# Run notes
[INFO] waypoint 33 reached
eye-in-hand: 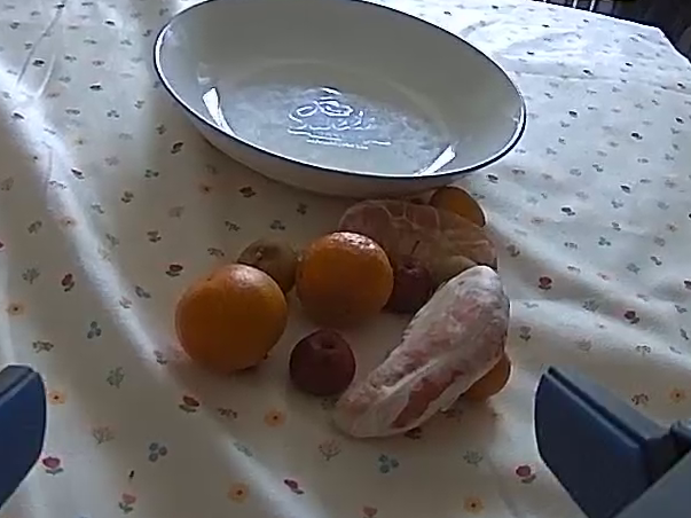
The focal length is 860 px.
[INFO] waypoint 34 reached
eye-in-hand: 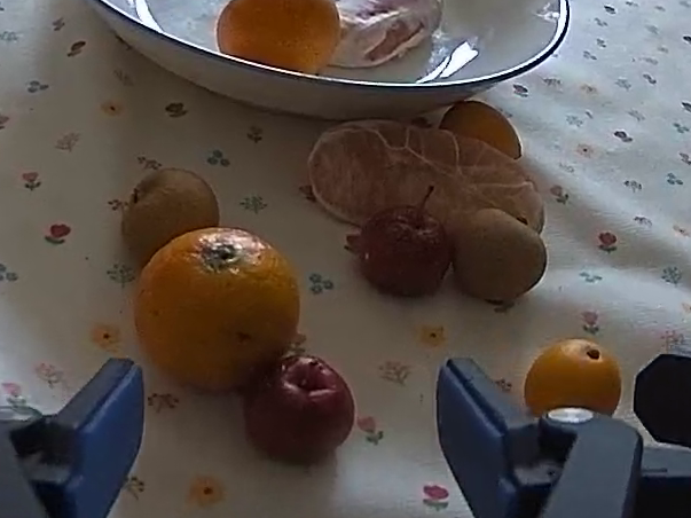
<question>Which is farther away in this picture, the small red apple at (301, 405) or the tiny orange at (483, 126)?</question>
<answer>The tiny orange.</answer>
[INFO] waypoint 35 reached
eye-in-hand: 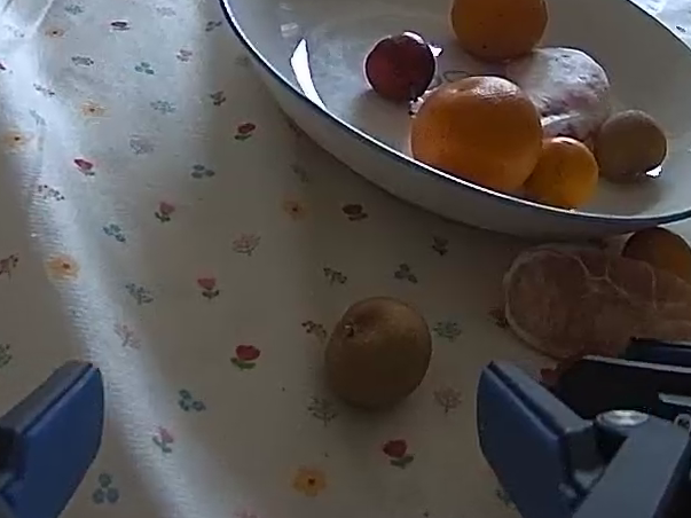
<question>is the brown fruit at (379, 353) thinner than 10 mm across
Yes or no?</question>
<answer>no</answer>
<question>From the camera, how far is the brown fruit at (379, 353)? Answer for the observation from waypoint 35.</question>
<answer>That's 199 mm.</answer>
